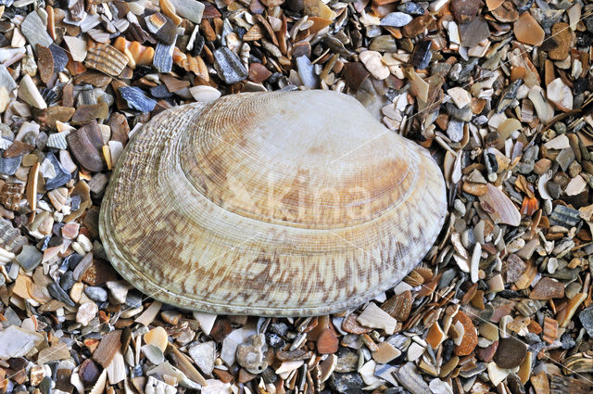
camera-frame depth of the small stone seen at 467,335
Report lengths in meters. Approximately 0.152 m.
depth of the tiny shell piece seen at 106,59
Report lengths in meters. Approximately 0.149 m.
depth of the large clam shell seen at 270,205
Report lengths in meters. Approximately 0.141 m.
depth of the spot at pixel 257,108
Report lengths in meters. Approximately 0.144 m.
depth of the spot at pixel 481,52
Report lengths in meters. Approximately 0.161 m.
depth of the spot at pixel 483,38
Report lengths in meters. Approximately 0.161 m.
